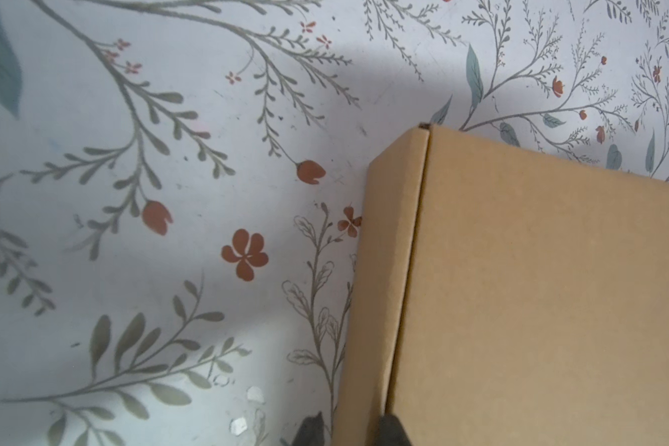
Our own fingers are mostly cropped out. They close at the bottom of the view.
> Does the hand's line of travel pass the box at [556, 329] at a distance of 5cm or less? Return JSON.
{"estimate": false}
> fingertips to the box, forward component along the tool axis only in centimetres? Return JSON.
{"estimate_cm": 2.7}
